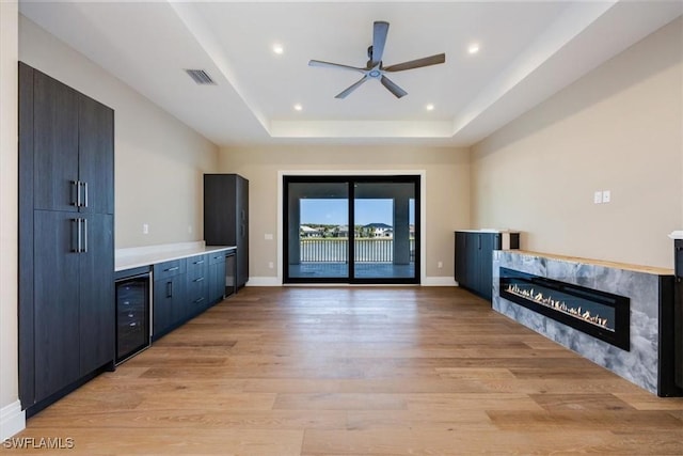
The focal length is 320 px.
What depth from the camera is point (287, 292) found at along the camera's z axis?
6.12 meters

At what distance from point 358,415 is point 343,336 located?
4.85 feet

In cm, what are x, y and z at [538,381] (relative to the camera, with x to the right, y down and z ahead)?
(162, 126, 259)

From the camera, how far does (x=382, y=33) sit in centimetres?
281

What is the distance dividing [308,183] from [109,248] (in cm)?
451

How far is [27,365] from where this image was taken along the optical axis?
2008mm

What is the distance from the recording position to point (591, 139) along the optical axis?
11.3 feet

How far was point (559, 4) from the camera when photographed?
9.09 ft

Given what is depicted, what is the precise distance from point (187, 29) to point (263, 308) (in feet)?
12.1

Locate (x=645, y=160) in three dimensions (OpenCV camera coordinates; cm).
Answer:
(271, -60, 281)

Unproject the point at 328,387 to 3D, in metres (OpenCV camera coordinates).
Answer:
(-0.11, 1.27, 2.51)

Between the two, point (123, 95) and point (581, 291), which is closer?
point (581, 291)

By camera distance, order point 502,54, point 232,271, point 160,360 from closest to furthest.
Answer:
point 160,360, point 502,54, point 232,271

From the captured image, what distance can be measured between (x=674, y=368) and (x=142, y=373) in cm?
423

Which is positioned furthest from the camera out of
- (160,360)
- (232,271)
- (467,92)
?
(232,271)

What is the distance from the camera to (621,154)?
3.05 metres

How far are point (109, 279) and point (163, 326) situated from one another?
3.64 ft

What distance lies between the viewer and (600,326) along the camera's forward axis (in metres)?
2.90

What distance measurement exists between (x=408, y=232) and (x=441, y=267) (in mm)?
1025

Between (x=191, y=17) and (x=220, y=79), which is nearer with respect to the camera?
(x=191, y=17)

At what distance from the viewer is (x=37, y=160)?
2.08 meters

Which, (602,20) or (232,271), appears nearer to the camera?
(602,20)

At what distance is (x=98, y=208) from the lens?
2.56m
